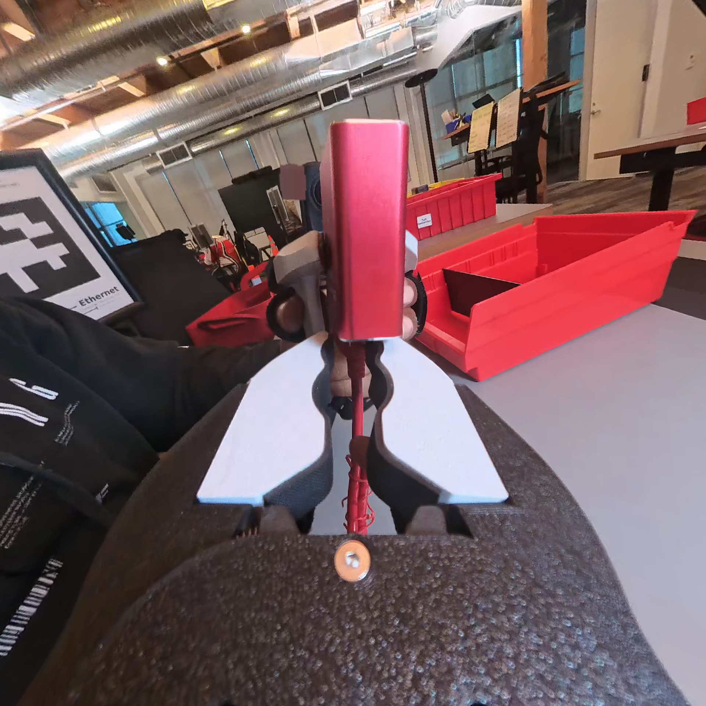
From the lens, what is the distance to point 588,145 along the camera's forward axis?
448.5 centimetres

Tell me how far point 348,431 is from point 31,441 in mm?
267

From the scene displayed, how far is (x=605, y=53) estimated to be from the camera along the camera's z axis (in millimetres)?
3881

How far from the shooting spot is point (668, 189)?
5.838 feet

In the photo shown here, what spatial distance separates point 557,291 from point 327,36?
19.846 ft

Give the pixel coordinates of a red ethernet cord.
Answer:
(357, 397)

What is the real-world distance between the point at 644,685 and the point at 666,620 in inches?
7.26

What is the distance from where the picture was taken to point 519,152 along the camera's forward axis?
293.4 centimetres

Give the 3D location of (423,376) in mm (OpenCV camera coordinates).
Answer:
(23, 8, 98)

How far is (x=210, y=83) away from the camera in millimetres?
4262

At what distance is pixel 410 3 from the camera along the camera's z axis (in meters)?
4.171

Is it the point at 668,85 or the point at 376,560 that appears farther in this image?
the point at 668,85

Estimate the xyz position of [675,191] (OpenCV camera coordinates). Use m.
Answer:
(3.224, -1.618, 2.960)

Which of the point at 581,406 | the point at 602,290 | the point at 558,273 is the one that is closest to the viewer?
the point at 581,406

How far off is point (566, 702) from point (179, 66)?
6.132 meters

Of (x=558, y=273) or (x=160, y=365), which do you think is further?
(x=160, y=365)

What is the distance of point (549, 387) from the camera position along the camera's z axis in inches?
12.00

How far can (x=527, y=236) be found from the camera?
0.503 metres
